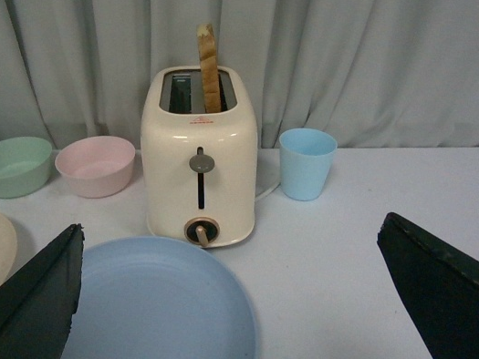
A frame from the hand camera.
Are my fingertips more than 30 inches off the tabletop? nope
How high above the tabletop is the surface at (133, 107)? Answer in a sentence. Its height is 4 inches.
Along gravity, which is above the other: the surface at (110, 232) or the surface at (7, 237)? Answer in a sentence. It's the surface at (7, 237).
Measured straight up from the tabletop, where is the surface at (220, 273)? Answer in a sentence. It's 1 inch up.
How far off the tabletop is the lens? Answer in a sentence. The camera is at 13 inches.
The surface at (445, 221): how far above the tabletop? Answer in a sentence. It's 0 inches up.
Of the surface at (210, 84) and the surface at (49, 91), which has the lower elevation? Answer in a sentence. The surface at (49, 91) is lower.
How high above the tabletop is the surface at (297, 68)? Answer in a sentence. It's 6 inches up.
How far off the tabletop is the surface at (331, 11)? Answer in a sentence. It's 9 inches up.
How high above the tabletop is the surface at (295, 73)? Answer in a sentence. Its height is 6 inches.
